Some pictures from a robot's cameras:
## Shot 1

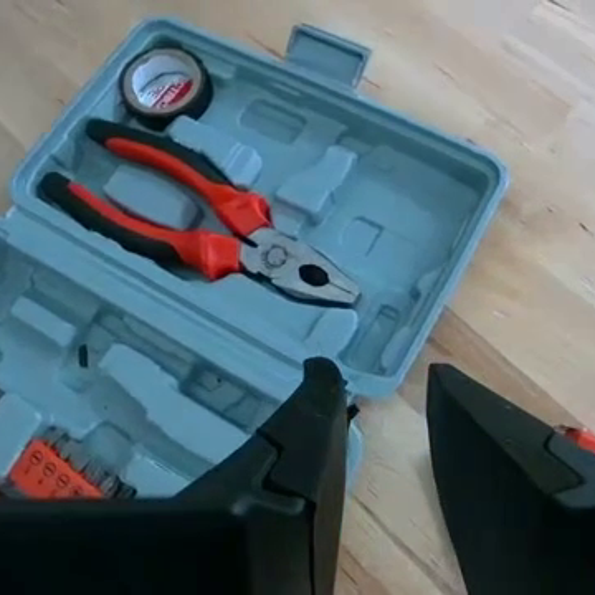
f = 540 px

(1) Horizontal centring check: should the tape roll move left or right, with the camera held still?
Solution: Right.
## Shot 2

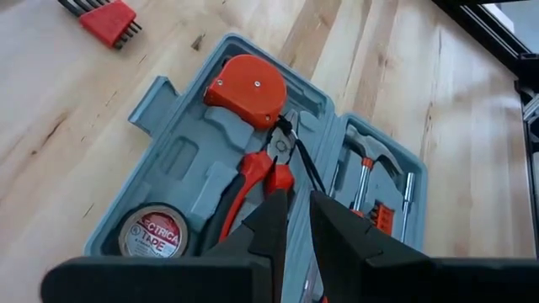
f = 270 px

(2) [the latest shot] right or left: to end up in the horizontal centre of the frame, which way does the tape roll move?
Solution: Right.
